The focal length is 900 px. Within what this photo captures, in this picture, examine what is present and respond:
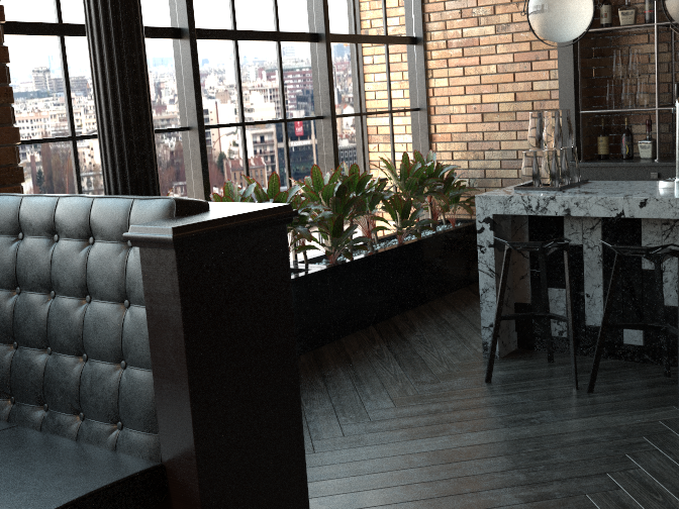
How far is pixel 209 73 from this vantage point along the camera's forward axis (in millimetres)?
5336

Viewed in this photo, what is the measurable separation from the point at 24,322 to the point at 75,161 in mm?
1909

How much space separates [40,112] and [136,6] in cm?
145

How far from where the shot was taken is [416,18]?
6979mm

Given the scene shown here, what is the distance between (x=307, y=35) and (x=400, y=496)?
142 inches

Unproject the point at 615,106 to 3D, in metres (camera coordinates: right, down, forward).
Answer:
(1.99, -1.07, 6.32)

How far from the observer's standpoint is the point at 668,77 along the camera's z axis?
6188mm

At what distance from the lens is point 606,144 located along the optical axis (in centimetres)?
642

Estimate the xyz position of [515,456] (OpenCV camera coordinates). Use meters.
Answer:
(0.70, 0.81, 3.54)

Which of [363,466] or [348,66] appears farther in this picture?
[348,66]

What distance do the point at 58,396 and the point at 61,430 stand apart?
102mm

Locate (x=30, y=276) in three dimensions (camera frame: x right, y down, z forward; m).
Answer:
(-0.96, 0.07, 2.88)

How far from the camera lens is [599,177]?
6227 millimetres

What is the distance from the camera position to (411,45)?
276 inches

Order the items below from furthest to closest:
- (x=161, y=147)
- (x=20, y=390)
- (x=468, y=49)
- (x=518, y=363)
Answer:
(x=468, y=49), (x=161, y=147), (x=518, y=363), (x=20, y=390)

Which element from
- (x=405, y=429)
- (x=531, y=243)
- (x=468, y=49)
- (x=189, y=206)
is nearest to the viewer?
(x=189, y=206)

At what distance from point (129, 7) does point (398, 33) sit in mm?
3915

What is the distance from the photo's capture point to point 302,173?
19.8 feet

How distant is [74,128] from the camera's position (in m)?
4.62

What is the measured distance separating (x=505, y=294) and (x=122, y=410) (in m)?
2.75

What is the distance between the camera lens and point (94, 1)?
3.18 metres

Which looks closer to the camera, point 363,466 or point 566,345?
point 363,466

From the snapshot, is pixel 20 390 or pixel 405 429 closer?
pixel 20 390
